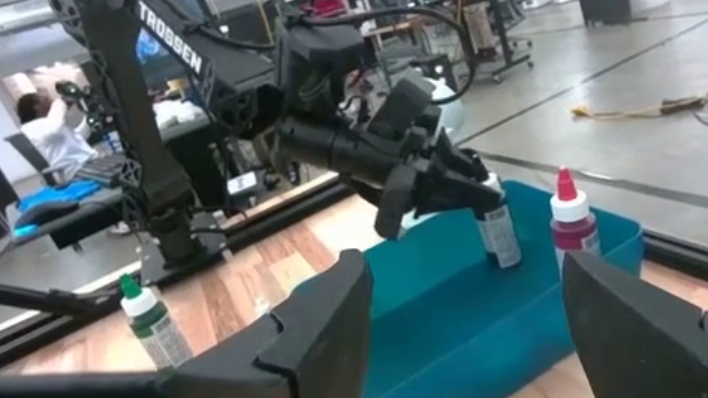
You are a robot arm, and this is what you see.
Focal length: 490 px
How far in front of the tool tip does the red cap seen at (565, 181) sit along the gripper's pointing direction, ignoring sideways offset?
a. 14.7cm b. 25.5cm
b
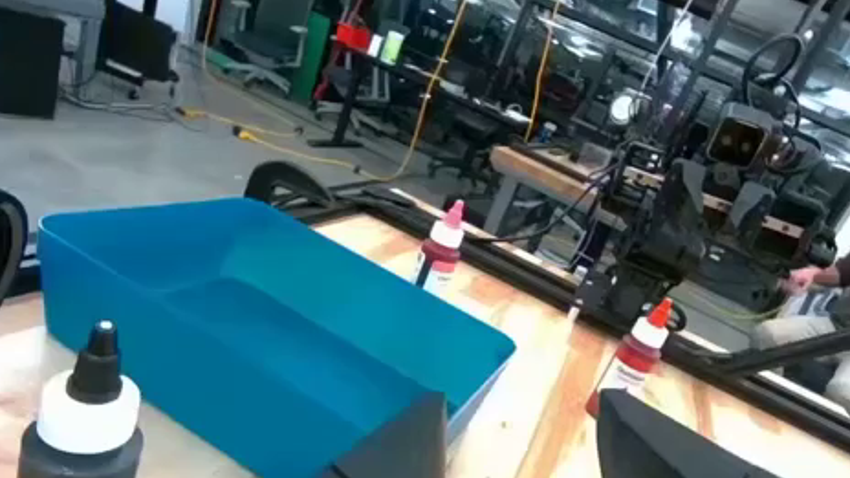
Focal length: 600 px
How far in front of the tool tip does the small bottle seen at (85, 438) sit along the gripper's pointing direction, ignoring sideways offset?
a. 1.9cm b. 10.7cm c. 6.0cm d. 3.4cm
c
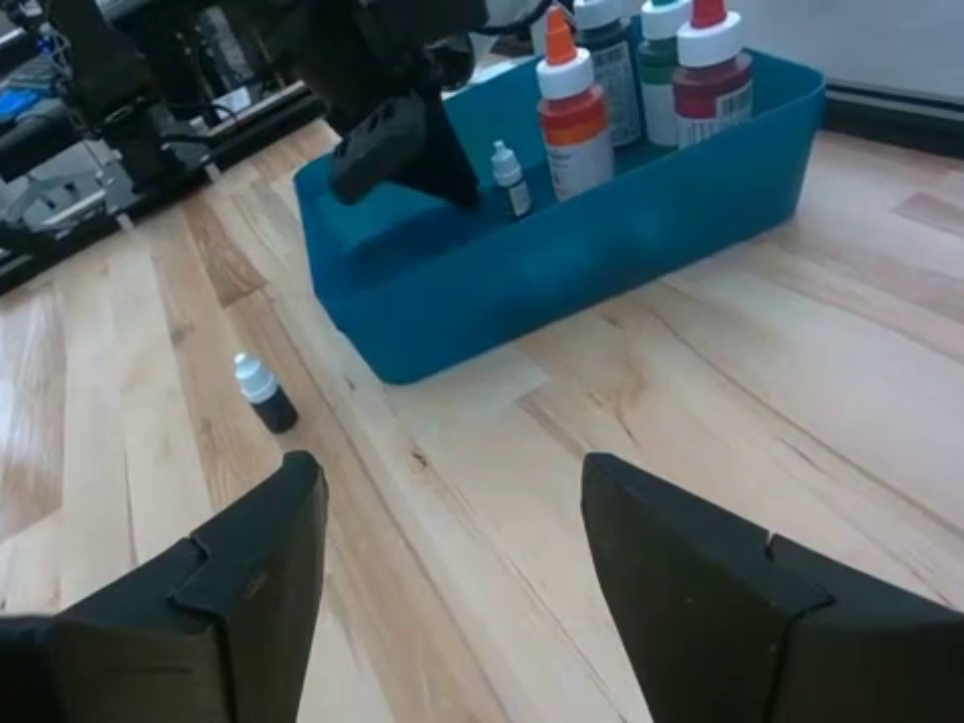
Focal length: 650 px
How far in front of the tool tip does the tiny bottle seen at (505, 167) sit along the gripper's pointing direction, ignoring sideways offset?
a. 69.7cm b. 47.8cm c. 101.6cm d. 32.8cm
d
